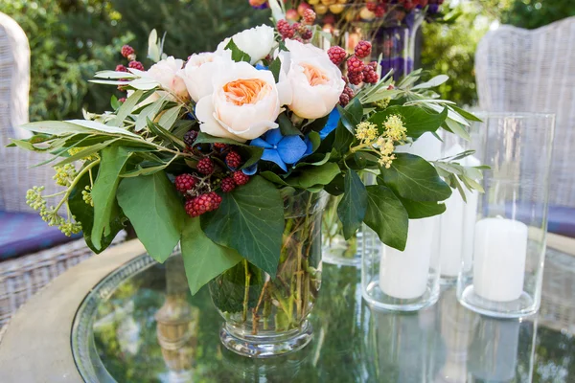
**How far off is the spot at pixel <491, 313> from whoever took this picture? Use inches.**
38.6 in

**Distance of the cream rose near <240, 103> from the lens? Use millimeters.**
717 mm

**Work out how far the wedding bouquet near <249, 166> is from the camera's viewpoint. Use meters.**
0.748 m

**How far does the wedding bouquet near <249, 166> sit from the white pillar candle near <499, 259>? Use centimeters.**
38.6 cm

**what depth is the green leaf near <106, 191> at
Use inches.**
27.9 in

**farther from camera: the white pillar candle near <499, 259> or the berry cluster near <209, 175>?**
The white pillar candle

